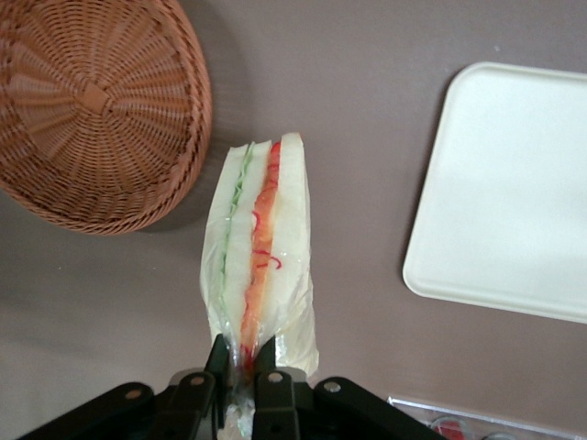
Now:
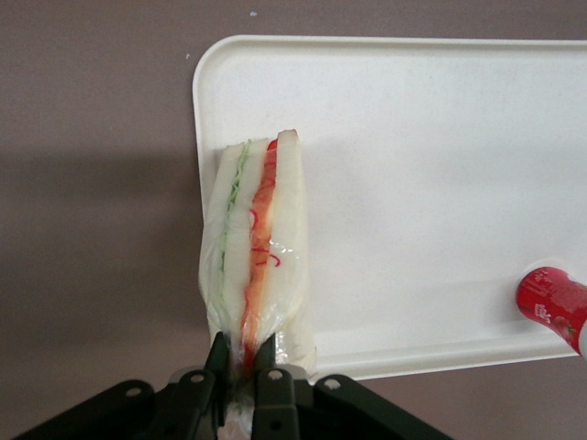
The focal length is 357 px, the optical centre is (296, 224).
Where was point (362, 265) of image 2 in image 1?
[520, 227]
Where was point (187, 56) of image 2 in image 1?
[446, 70]
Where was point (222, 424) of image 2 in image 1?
on the gripper
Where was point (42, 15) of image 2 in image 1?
[370, 32]
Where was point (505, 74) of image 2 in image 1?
out of view
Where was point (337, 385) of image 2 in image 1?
on the gripper
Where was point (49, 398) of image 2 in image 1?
hidden
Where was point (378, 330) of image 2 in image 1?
[517, 277]
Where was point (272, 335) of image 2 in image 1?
moved
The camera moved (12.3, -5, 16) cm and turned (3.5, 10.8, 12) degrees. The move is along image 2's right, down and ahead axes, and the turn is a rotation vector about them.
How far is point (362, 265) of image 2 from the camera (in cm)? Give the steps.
Same point in image 1: (520, 227)
Lens distortion: small
Corrected for the turn = (520, 227) rotated by (-3.5, -10.8, -12) degrees = (434, 212)
Shift in x = 434 − 362 = 72 px
Pixels from centre = 434 − 296 = 138 px
Depth = (focal length × move right − pixels from centre × move ahead) / shift = (357 × 12.3 − 138 × 16) / 72 = (4391.1 − 2208) / 72 = 2183.1 / 72 = 30.3 cm
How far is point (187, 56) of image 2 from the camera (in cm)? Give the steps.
Same point in image 1: (446, 70)
Lens distortion: small
Corrected for the turn = (446, 70) rotated by (-3.5, -10.8, -12) degrees = (340, 83)
Shift in x = 340 − 187 = 153 px
Pixels from centre = 340 − 296 = 44 px
Depth = (focal length × move right − pixels from centre × move ahead) / shift = (357 × 12.3 − 44 × 16) / 153 = (4391.1 − 704) / 153 = 3687.1 / 153 = 24.1 cm
